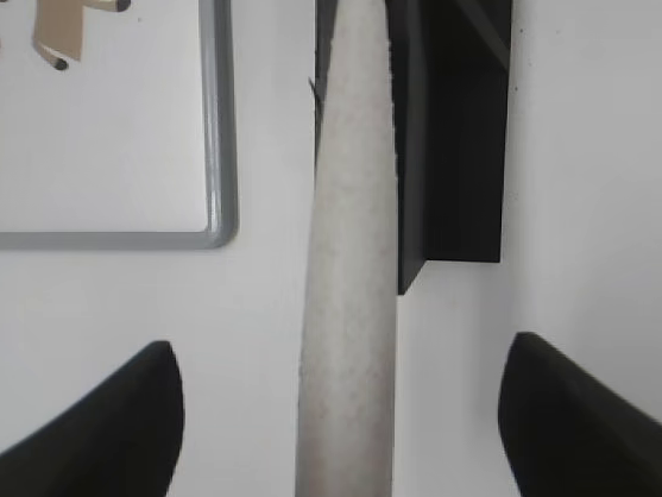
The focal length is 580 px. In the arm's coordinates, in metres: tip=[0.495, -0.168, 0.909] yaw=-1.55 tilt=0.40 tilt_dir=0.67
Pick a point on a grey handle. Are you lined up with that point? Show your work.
Grey handle: pixel (350, 296)
Spot straight below the gripper: (343, 385)
Offset right in the picture ≈ 0.003 m
Offset up in the picture ≈ 0.020 m
Picture right, in the arm's axes = (cos(yaw), sin(yaw)) = (cos(-1.55), sin(-1.55)) = (0.021, -1.000)
Picture up, in the arm's axes = (-sin(yaw), cos(yaw)) = (1.000, 0.021)
Move = offset right × picture right + offset up × picture up = 0.003 × (0.021, -1.000) + 0.020 × (1.000, 0.021) = (0.020, -0.003) m
Target = tip + move = (0.495, -0.168) + (0.020, -0.003) = (0.515, -0.171) m
Length of the move = √(0.020² + (-0.003)²) = 0.02022 m
Lined up (within 0.02 m)? 0.02022 ≥ 0.02, so no
